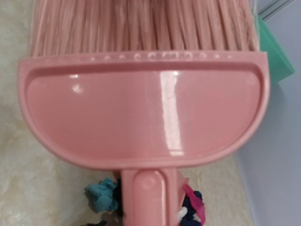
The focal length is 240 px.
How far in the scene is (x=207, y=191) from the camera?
0.498 meters

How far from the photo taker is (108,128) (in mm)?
99

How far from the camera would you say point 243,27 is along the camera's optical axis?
0.362 ft

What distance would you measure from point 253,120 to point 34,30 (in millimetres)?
111

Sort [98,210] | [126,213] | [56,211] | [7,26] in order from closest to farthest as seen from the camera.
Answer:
[126,213] < [56,211] < [98,210] < [7,26]

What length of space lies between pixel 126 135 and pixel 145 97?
0.018 m

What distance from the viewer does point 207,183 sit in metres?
0.512

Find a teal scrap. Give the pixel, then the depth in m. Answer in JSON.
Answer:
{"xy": [101, 195], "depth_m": 0.301}

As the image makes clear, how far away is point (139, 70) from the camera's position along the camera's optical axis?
103 mm

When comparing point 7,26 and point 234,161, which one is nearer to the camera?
point 7,26

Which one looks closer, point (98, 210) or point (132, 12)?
point (132, 12)

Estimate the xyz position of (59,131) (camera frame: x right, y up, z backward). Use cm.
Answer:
(-3.8, -0.8, -9.9)

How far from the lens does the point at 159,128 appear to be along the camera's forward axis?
99mm

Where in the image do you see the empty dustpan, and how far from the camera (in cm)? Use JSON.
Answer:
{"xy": [146, 117], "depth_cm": 10.0}

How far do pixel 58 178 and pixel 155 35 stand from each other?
25.2 cm

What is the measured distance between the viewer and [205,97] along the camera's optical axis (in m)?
0.102

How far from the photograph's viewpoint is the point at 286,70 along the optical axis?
1.422 ft

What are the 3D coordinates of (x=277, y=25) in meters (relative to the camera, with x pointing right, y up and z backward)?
(0.421, 0.285, -0.697)

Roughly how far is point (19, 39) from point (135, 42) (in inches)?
13.03
